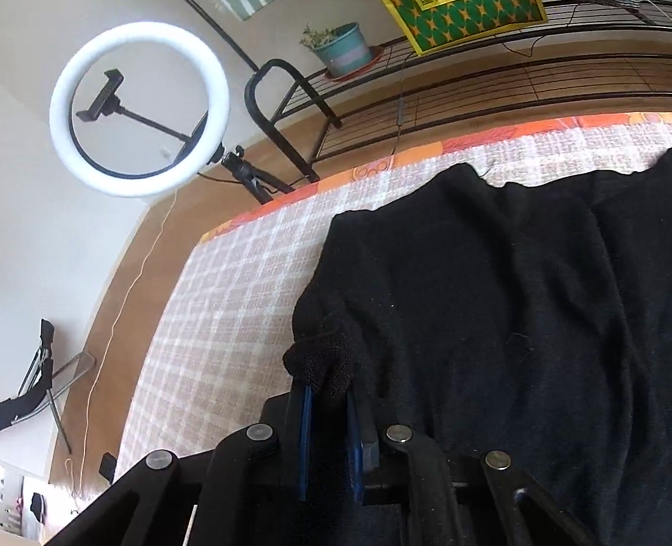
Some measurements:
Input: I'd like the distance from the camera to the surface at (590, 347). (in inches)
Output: approximately 5.1in
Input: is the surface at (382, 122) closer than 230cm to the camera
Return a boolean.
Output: true
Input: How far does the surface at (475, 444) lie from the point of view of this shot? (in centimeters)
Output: approximately 13.5cm
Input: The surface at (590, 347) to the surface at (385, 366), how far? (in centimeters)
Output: approximately 12.1cm
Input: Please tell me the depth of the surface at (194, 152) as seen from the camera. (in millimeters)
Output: approximately 383mm
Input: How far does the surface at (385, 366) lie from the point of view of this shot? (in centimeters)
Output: approximately 18.4cm
